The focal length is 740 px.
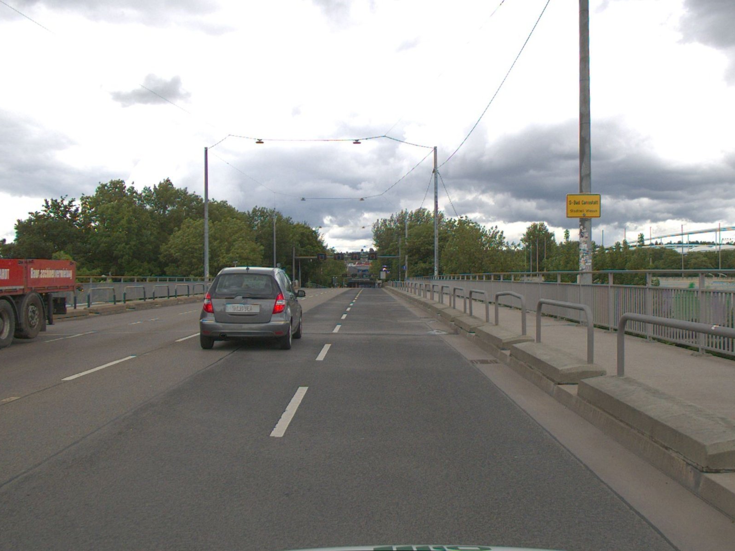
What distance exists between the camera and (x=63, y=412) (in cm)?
797

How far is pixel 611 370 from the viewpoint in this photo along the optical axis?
30.3 feet

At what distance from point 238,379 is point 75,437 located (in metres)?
3.78

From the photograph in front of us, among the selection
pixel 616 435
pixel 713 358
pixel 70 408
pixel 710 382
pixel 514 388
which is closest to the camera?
pixel 616 435

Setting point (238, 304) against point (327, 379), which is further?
point (238, 304)

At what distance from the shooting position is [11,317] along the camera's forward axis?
51.8ft

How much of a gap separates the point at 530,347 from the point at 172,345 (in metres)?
7.20

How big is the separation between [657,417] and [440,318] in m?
18.1

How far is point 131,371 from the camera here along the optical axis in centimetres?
1107

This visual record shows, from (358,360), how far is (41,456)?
6.91 metres

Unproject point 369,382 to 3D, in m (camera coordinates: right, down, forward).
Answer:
(0.03, 1.41, 10.31)

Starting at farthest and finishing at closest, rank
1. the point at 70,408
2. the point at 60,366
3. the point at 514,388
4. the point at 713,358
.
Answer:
the point at 60,366 > the point at 713,358 > the point at 514,388 > the point at 70,408

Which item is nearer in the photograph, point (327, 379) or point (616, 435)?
point (616, 435)

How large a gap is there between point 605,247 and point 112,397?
5831 centimetres

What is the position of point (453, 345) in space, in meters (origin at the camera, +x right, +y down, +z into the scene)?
(1.80, 1.39, 15.51)

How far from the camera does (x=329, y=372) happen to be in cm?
1136

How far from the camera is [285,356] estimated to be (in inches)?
525

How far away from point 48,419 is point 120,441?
1.38m

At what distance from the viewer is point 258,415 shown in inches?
307

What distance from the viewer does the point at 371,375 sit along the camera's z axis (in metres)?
10.9

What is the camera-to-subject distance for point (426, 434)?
698 cm

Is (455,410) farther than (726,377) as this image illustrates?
No

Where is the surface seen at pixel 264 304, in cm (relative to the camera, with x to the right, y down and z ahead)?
(-187, 51, 1361)
